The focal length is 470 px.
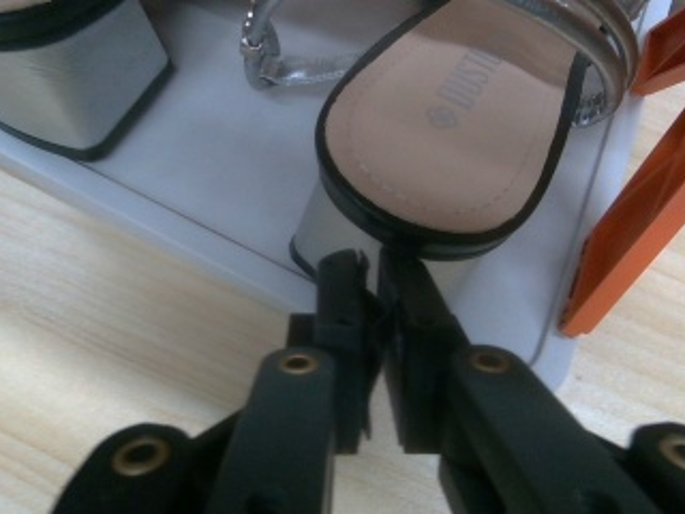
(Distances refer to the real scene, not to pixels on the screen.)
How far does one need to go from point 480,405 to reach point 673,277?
0.464 ft

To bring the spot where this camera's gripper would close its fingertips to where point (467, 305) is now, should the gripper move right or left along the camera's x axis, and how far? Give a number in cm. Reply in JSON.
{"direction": "right", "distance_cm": 3.2}

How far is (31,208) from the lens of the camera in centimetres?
15.0

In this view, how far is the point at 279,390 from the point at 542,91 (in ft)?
0.30

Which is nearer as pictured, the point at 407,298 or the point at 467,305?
the point at 407,298

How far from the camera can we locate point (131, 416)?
13.0 cm

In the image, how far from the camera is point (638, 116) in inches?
7.13

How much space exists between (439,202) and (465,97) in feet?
0.10

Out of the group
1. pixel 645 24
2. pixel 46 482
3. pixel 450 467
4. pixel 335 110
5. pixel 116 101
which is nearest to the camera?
pixel 450 467

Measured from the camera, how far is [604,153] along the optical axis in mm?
169

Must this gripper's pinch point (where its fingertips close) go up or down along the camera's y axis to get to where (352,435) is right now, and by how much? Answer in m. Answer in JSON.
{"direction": "down", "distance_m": 0.021}

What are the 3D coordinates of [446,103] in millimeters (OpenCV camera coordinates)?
(22, -33, 101)

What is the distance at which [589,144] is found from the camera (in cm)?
17.0

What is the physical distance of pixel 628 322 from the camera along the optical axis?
0.513 ft

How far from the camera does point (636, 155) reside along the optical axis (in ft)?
0.60

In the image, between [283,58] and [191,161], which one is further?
[283,58]

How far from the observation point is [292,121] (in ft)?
0.53

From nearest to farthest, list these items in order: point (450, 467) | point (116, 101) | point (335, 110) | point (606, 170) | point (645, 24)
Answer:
point (450, 467)
point (335, 110)
point (116, 101)
point (606, 170)
point (645, 24)

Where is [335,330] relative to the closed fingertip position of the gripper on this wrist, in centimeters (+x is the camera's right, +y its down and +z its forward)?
(-0.6, 0.6, -3.6)

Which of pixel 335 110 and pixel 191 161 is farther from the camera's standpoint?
pixel 191 161

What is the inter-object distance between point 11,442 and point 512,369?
5.26 inches

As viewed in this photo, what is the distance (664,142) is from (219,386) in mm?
146

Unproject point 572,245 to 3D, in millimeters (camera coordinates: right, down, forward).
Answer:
(75, -4, 154)

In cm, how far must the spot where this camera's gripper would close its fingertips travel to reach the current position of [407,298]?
3.1

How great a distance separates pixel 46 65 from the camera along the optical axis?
0.389ft

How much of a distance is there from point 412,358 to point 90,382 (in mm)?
104

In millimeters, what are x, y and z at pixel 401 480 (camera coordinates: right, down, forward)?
(16, 63, 131)
